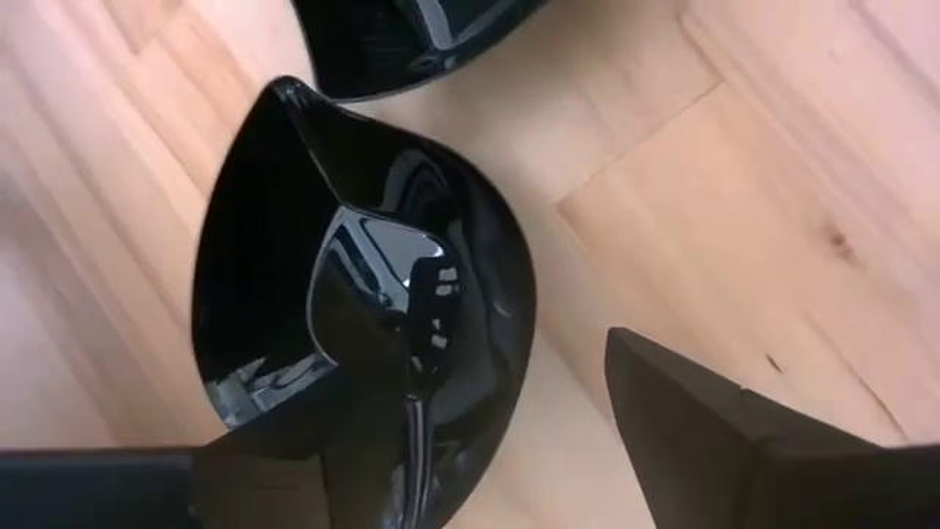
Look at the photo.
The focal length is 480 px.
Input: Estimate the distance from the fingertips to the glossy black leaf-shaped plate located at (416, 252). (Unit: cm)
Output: around 3.1 cm
